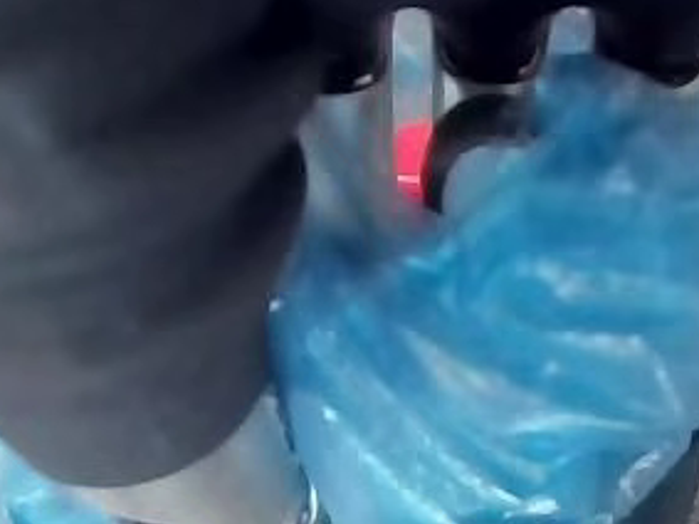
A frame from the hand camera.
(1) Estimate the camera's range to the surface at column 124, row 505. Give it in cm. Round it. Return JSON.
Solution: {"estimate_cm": 9}
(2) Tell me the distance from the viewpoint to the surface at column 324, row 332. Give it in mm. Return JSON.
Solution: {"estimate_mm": 93}
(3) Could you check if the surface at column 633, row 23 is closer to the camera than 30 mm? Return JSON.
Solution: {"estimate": false}
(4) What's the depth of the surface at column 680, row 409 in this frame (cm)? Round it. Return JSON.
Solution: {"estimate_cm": 10}
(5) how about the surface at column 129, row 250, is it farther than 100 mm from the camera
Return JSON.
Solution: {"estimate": false}
